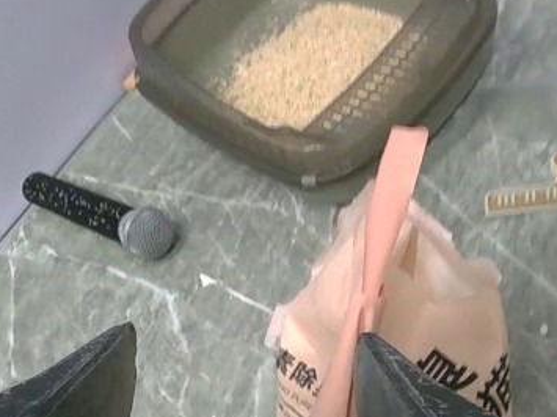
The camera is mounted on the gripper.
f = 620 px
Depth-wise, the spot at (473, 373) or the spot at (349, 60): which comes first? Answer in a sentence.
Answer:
The spot at (473, 373) is in front.
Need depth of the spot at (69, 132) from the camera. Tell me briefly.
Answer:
Maybe 78.5 cm.
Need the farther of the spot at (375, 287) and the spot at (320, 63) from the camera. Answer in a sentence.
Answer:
My answer is the spot at (320, 63).
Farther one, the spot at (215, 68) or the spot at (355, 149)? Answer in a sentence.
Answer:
The spot at (215, 68) is the farther one.
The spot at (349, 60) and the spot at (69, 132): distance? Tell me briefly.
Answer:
Just about 36.6 cm.
